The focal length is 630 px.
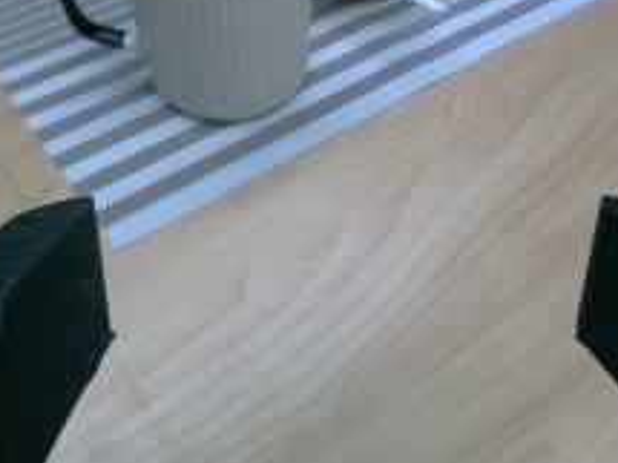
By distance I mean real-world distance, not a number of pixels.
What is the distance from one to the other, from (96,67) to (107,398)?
0.202 meters

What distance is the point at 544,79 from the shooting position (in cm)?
35.8

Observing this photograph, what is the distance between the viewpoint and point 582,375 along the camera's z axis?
248 millimetres

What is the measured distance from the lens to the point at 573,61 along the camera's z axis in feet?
1.207

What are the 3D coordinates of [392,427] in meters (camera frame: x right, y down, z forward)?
(0.032, 0.074, 0.233)

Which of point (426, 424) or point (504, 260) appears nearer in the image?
point (426, 424)

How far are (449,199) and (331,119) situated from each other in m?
0.078

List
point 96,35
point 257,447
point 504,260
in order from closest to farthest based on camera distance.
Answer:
point 257,447 < point 504,260 < point 96,35

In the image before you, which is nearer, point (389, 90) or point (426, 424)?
point (426, 424)

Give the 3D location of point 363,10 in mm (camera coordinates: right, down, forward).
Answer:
(34, -137, 393)

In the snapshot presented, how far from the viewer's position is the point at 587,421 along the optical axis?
0.775 ft

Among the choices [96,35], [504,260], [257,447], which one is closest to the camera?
[257,447]

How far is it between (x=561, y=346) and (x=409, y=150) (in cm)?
12.2

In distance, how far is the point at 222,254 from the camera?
28.0cm

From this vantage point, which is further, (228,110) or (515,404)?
(228,110)

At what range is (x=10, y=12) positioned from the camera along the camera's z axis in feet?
1.276

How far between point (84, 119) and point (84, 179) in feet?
0.141

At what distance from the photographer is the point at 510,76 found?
0.358 m

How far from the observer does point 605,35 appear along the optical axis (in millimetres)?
384

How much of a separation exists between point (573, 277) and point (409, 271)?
2.88 inches

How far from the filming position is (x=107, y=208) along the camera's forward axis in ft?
0.968

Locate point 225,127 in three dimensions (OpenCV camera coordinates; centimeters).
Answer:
(-4.3, -5.4, 32.8)

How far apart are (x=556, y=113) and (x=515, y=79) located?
0.033 meters
